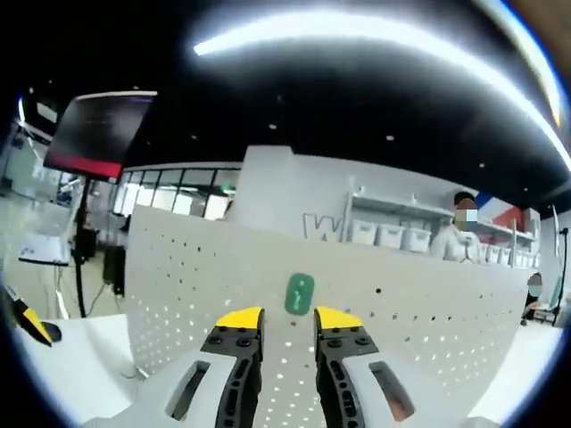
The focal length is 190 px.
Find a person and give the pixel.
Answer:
(464, 241)

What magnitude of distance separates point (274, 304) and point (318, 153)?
3.075 m

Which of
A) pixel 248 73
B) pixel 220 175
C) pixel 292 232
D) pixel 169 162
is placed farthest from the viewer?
pixel 169 162

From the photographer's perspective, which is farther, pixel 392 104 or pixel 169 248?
pixel 392 104

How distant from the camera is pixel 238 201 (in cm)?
285.7

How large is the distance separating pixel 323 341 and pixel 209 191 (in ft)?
13.725

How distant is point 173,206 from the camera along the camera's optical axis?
3.960 metres

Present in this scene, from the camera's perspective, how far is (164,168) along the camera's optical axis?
4260 millimetres

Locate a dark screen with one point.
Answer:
[98, 135]

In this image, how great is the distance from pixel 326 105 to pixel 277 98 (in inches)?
24.01

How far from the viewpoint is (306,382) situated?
15.8 centimetres

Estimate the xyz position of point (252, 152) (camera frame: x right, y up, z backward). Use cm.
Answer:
(-60.1, 114.2, -300.9)

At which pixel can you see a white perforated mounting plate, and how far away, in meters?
(419, 312), 0.146 meters

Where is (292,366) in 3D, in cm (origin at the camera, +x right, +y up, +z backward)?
(0.4, -16.4, -16.5)

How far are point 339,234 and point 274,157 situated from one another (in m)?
1.586

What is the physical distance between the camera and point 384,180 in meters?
2.643

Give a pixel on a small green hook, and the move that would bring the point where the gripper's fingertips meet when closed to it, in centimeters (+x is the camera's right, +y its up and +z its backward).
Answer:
[299,294], offset (-0.1, -1.8, -5.0)

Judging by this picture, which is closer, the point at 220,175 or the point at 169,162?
the point at 220,175

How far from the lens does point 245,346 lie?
61mm

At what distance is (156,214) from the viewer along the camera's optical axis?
24.1 cm

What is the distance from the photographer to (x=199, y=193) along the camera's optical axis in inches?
152.63
